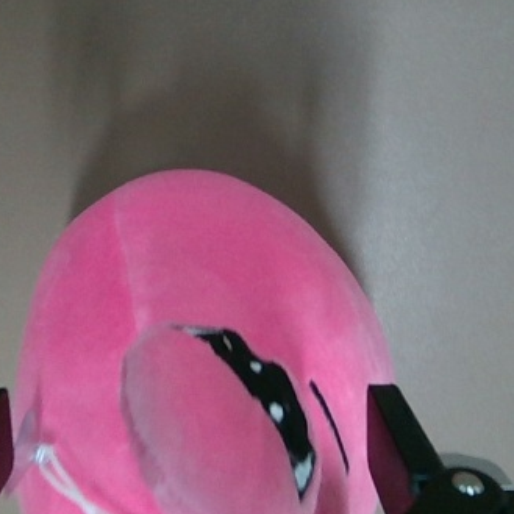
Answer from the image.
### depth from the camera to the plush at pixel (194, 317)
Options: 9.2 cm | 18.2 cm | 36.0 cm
18.2 cm

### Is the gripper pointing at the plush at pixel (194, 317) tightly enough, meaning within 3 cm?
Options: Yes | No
Yes

